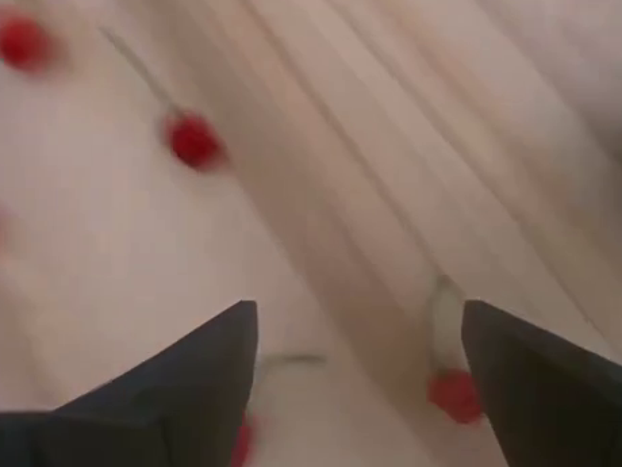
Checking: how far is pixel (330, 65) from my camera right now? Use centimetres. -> 20.3 cm
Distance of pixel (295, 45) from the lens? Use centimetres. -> 20.6 cm
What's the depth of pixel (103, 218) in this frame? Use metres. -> 0.193 m
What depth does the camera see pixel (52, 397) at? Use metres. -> 0.179 m
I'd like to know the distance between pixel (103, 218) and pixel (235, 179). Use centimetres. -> 6.0 cm
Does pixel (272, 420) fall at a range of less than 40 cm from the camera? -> yep
